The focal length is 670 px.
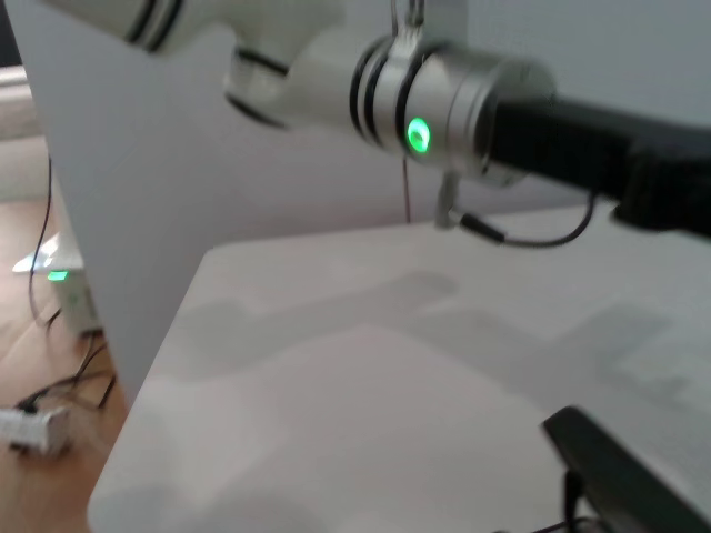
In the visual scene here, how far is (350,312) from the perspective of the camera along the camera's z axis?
53.0cm

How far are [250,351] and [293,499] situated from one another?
15.5 cm

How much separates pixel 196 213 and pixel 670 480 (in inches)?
21.05

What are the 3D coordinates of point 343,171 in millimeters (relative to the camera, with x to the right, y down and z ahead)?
(-20, -102, 701)

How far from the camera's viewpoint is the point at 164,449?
1.298ft

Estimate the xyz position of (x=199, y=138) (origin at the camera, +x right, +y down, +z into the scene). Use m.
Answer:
(-0.167, -0.134, 0.691)

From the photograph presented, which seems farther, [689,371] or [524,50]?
[524,50]

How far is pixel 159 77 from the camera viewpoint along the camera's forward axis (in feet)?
2.186

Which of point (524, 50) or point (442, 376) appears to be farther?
point (524, 50)

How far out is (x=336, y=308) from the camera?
0.539m

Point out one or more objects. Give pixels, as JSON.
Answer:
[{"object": "case", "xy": [606, 461]}]

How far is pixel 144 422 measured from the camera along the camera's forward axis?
41.9 cm

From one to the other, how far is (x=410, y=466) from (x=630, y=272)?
29.1 centimetres

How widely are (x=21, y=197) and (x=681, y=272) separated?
3152 mm

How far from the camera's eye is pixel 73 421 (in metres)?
1.569

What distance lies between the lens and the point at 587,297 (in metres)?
0.527

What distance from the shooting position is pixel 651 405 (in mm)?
404

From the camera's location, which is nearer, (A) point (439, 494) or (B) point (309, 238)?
(A) point (439, 494)
